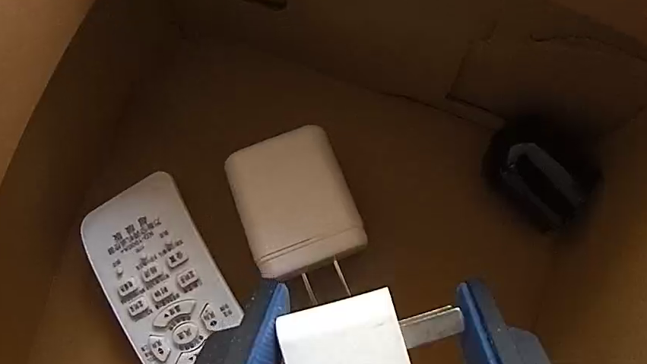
Going straight from the white remote at (155, 274) to the small white plug adapter at (345, 358) covers 10 cm.
A gripper closing on the larger white charger at (296, 206) needs an opening of about 4 cm.
The white remote at (155, 274) and the small white plug adapter at (345, 358) differ in depth, and the closer of them is the small white plug adapter.
In this image, the depth of the larger white charger at (296, 206) is roughly 17 cm.
